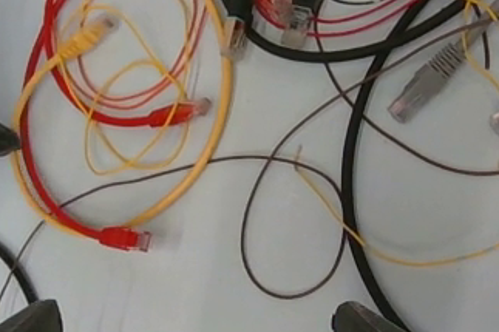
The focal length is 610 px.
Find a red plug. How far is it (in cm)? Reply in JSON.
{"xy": [116, 237], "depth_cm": 36.4}
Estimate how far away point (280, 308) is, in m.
0.33
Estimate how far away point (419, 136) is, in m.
0.31
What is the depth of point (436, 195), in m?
0.30
